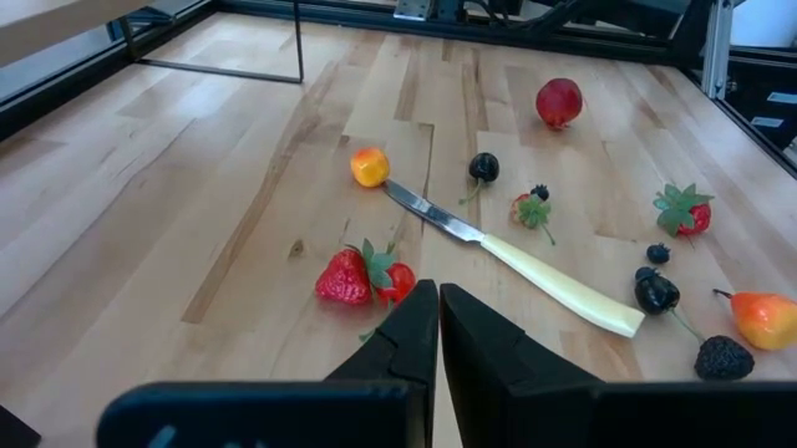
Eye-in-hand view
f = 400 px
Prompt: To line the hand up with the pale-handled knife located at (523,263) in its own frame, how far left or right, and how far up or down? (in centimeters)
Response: Right 7.0 cm, then down 5.9 cm

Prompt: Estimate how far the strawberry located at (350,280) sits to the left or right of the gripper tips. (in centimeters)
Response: Left 4.0 cm

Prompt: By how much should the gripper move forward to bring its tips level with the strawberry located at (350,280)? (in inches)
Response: Approx. 4.3 in

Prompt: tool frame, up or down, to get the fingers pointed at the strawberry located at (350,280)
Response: Down

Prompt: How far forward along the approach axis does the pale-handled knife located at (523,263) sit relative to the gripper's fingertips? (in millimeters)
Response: Approx. 149 mm

